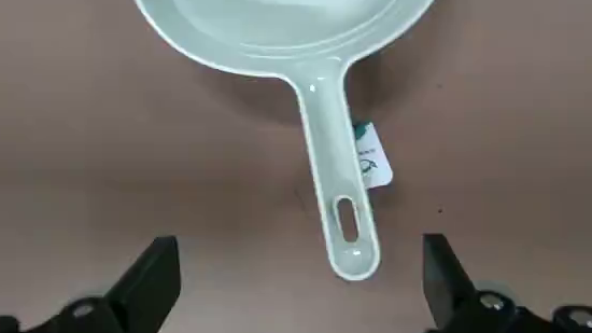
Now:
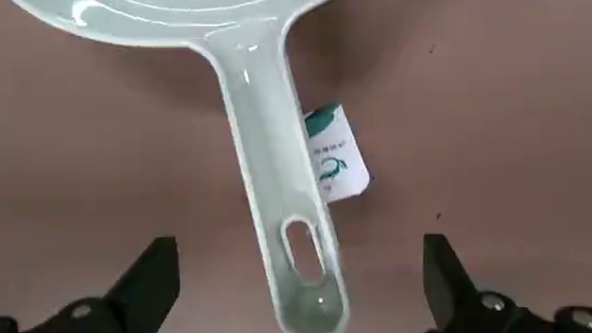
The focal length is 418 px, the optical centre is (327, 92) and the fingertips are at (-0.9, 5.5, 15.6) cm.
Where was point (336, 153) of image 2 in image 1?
[368, 156]
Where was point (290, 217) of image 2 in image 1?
[339, 195]
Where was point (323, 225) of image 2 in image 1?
[363, 202]
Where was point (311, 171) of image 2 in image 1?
[357, 165]
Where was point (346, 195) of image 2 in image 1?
[375, 185]
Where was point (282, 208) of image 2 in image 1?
[335, 189]
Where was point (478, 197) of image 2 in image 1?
[471, 198]
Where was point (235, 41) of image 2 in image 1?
[308, 72]
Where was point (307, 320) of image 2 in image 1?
[350, 263]
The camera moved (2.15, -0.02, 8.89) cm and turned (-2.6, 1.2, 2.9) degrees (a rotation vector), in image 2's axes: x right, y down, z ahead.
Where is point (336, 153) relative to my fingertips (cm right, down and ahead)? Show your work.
Same point in image 1: (368, 156)
Lens distortion: small
Corrected for the turn = (368, 156) rotated by (2.6, -1.2, -2.9) degrees = (362, 135)
Shift in x = 362 − 336 = 26 px
Pixels from centre = 362 − 327 = 35 px
Depth = (focal length × move right − pixels from centre × move ahead) / shift = (418 × 2.15 − 35 × 8.89) / 26 = (898.7 − 311.15) / 26 = 587.55 / 26 = 22.6 cm
Right of the camera = (x − centre x) × depth / focal length = (336 − 327) × 22.6 / 418 = 0.5 cm
Down from the camera = (y − centre y) × depth / focal length = (153 − 92) × 22.6 / 418 = 3.3 cm
From the fingertips = (right, down, depth) − fingertips = (0.5, 3.3, 22.6) − (-0.9, 5.5, 15.6) = (1.4, -2.2, 7.0) cm
Between the fingers? no
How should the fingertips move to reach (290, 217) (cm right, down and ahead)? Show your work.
Same point in image 1: (339, 195)
Lens distortion: small
Corrected for the turn = (339, 195) rotated by (2.6, -1.2, -2.9) degrees = (335, 175)
Shift in x = 335 − 290 = 45 px
Pixels from centre = 335 − 327 = 8 px
Depth = (focal length × move right − pixels from centre × move ahead) / shift = (418 × 2.15 − 8 × 8.89) / 45 = (898.7 − 71.12) / 45 = 827.58 / 45 = 18.4 cm
Right of the camera = (x − centre x) × depth / focal length = (290 − 327) × 18.4 / 418 = -1.6 cm
Down from the camera = (y − centre y) × depth / focal length = (217 − 92) × 18.4 / 418 = 5.5 cm
From the fingertips = (right, down, depth) − fingertips = (-1.6, 5.5, 18.4) − (-0.9, 5.5, 15.6) = (-0.7, 0.0, 2.8) cm
Between the fingers? no
